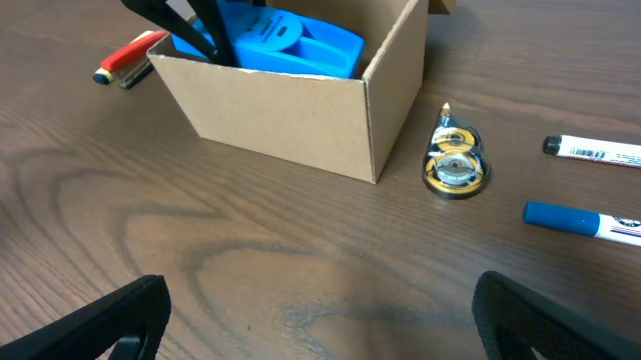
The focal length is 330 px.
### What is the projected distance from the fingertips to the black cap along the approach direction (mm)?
159

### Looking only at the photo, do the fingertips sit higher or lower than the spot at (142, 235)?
lower

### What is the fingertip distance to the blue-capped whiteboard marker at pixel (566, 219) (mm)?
190

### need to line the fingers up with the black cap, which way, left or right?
right

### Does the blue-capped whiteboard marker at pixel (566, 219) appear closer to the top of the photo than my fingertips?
yes

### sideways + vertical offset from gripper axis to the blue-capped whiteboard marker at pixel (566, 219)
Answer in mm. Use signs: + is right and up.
156, -36

